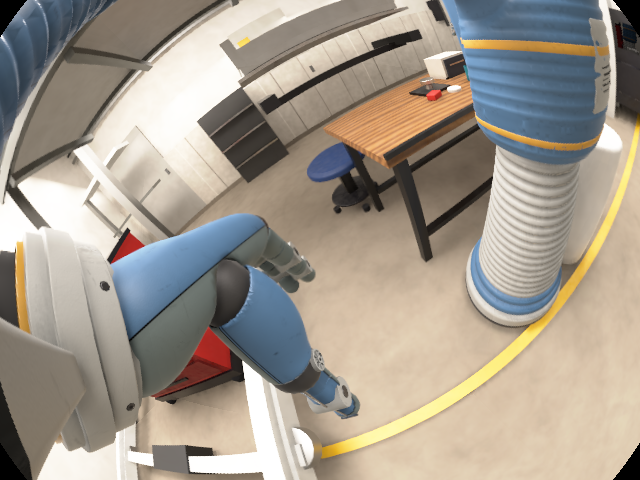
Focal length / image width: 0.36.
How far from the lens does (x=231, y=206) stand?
3.908 m

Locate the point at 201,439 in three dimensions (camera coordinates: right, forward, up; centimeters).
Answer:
(-99.2, 120.3, -167.0)

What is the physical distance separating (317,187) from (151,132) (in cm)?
378.2

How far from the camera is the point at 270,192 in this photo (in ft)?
11.020

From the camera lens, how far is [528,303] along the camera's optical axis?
0.691m

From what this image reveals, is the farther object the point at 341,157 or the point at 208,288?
the point at 341,157

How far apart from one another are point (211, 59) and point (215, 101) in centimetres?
88.9

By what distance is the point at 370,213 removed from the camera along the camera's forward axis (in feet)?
6.441

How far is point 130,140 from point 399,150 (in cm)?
515.8

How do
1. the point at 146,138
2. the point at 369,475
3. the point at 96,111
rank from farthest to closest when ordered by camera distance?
1. the point at 146,138
2. the point at 96,111
3. the point at 369,475

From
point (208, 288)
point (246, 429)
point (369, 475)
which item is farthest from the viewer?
point (246, 429)

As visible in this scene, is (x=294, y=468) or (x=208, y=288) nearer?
(x=208, y=288)

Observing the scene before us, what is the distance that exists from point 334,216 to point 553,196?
6.138ft

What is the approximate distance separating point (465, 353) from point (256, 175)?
4.269 metres

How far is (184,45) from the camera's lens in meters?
2.620

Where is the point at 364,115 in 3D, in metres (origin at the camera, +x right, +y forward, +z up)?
(0.279, 1.270, 0.782)

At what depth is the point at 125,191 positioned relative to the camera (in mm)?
2115

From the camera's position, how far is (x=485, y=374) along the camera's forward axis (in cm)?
77.7

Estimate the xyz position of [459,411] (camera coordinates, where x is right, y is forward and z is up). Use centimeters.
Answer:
(67.8, 73.9, -83.3)

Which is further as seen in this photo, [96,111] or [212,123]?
[212,123]

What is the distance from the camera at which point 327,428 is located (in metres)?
0.991

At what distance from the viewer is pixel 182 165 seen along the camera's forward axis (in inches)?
156.90

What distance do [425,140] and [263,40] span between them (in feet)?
7.385
